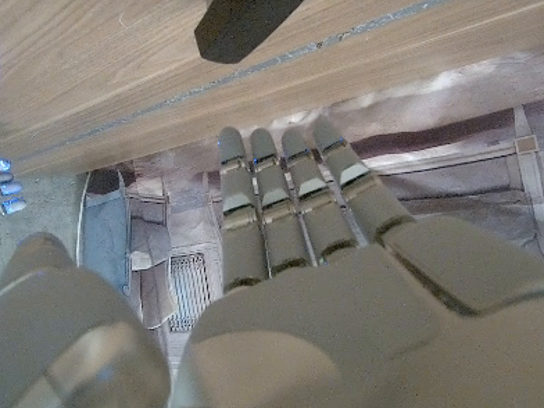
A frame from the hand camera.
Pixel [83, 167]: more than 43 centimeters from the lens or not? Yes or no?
yes
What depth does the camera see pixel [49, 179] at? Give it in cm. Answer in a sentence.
The depth is 85.7 centimeters.
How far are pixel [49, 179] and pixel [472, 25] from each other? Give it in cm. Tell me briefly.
Roughly 99.6 centimeters in a straight line.
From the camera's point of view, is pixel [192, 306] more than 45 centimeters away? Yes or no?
yes
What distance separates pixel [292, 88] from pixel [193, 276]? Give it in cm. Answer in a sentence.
The distance is about 53.2 centimeters.
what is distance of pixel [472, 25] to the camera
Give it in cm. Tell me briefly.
35.0 centimeters, roughly.
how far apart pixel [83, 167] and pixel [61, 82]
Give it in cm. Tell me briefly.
Just about 60.0 centimeters.
